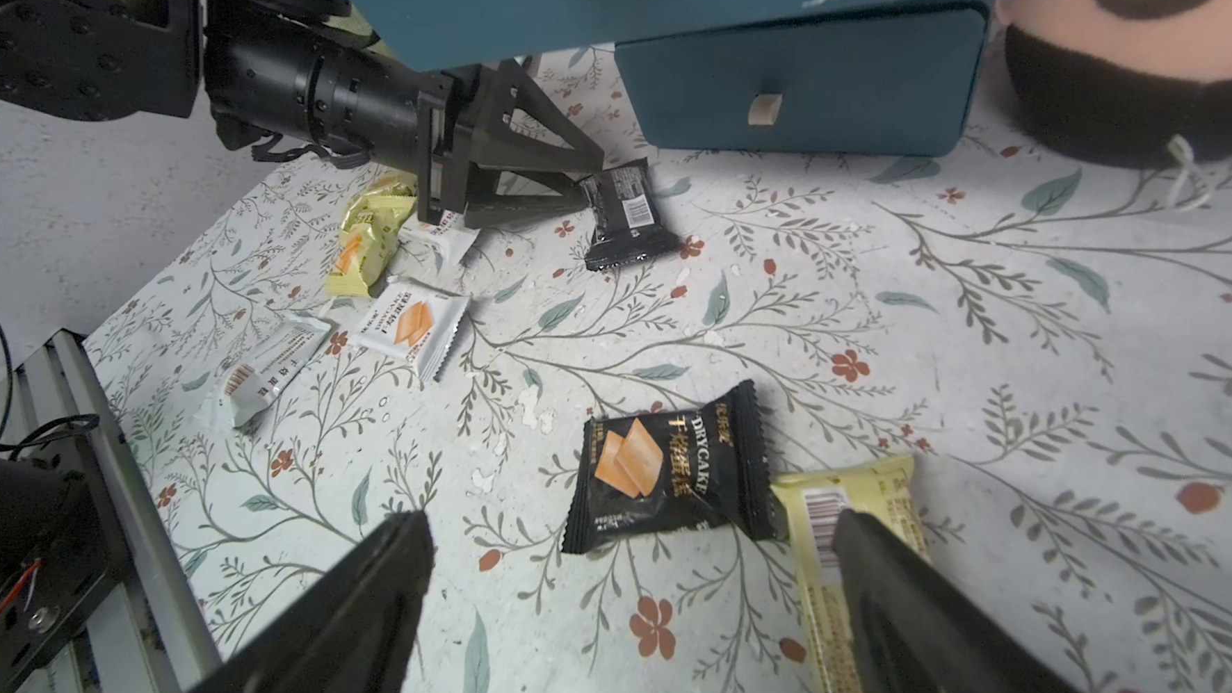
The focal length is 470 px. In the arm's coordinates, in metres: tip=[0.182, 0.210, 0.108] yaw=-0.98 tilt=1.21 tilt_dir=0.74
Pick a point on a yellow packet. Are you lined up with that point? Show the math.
Yellow packet: pixel (870, 488)
Where the gripper would land if it went straight down: (735, 618)
Offset right in the picture: about 0.054 m
Offset up in the picture: about 0.030 m
Picture right, in the arm's axes = (cos(yaw), sin(yaw)) = (cos(-0.98), sin(-0.98)) = (0.557, -0.830)
Picture up, in the arm's axes = (-sin(yaw), cos(yaw)) = (0.830, 0.557)
Move = offset right * picture right + offset up * picture up = 0.054 * (0.557, -0.830) + 0.030 * (0.830, 0.557) = (0.055, -0.028) m
Goal = tip + move = (0.182, 0.210) + (0.055, -0.028) = (0.237, 0.182) m
Distance to move = sqrt(0.055^2 + (-0.028)^2) = 0.062 m
Lined up (within 0.02 m)? 0.062 >= 0.02, so no
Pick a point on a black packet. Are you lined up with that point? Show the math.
Black packet: pixel (633, 237)
Where the gripper would land if it went straight down: (735, 618)
Offset right in the picture: about -0.032 m
Offset up in the picture: about 0.172 m
Picture right, in the arm's axes = (cos(yaw), sin(yaw)) = (cos(-0.98), sin(-0.98)) = (0.557, -0.830)
Picture up, in the arm's axes = (-sin(yaw), cos(yaw)) = (0.830, 0.557)
Move = offset right * picture right + offset up * picture up = -0.032 * (0.557, -0.830) + 0.172 * (0.830, 0.557) = (0.125, 0.122) m
Goal = tip + move = (0.182, 0.210) + (0.125, 0.122) = (0.307, 0.332) m
Distance to move = sqrt(0.125^2 + 0.122^2) = 0.175 m
Lined up (within 0.02 m)? 0.175 >= 0.02, so no
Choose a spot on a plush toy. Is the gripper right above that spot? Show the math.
Plush toy: pixel (1157, 37)
Where the gripper would land if it went straight down: (735, 618)
Offset right in the picture: about 0.185 m
Offset up in the picture: about 0.147 m
Picture right, in the arm's axes = (cos(yaw), sin(yaw)) = (cos(-0.98), sin(-0.98)) = (0.557, -0.830)
Picture up, in the arm's axes = (-sin(yaw), cos(yaw)) = (0.830, 0.557)
Move = offset right * picture right + offset up * picture up = 0.185 * (0.557, -0.830) + 0.147 * (0.830, 0.557) = (0.225, -0.072) m
Goal = tip + move = (0.182, 0.210) + (0.225, -0.072) = (0.407, 0.138) m
Distance to move = sqrt(0.225^2 + (-0.072)^2) = 0.236 m
Lined up (within 0.02 m)? 0.236 >= 0.02, so no
